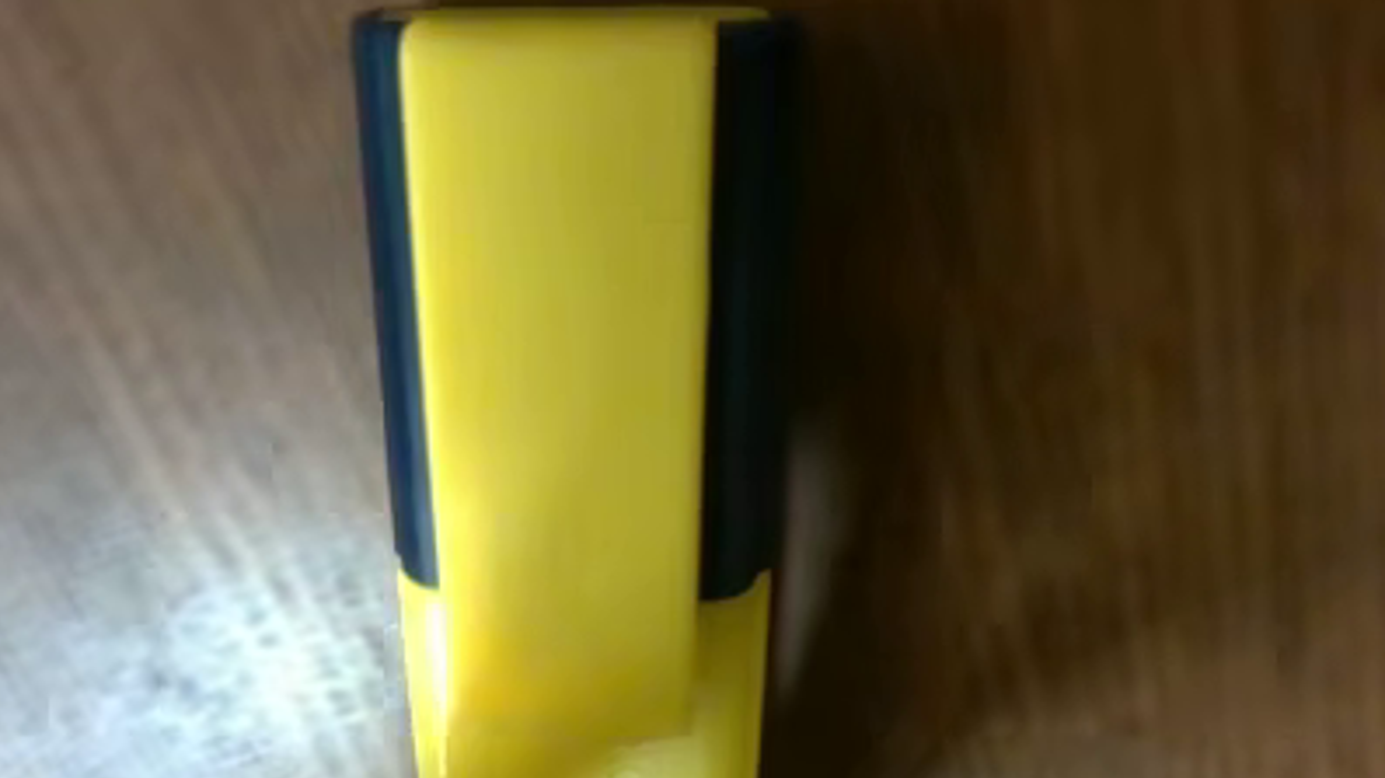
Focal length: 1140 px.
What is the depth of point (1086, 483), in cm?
7.9
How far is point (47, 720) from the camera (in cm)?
9.8
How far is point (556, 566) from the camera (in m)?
0.07
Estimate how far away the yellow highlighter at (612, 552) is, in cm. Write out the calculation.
Real size ≈ 2.3 cm
Opposite edges: (399, 552), (776, 552)
Size in the image = 776 - 399 = 377 px
Depth = focal length * real size / size in the image = 1140 * 2.3 / 377 = 7.0 cm
